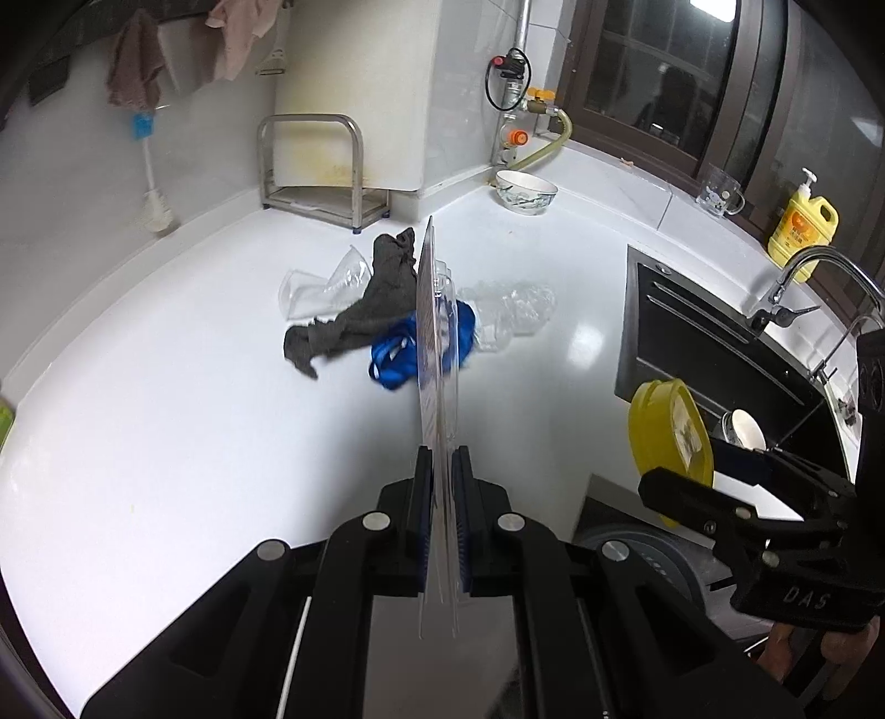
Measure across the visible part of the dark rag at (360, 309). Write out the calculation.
Real size ≈ 13.9 cm
Opposite edges: (301, 371), (413, 255)
Size in the image = √((413 - 301)² + (371 - 255)²) = 161 px
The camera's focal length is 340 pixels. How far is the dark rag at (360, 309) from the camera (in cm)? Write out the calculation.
Distance from the camera = focal length · real size / size in the image = 340 · 13.9 / 161 = 29.4 cm
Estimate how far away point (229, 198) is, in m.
0.413
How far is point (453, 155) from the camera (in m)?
0.492
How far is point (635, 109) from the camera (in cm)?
53.5
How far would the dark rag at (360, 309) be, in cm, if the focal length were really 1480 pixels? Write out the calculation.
Distance from the camera = focal length · real size / size in the image = 1480 · 13.9 / 161 = 127.8 cm
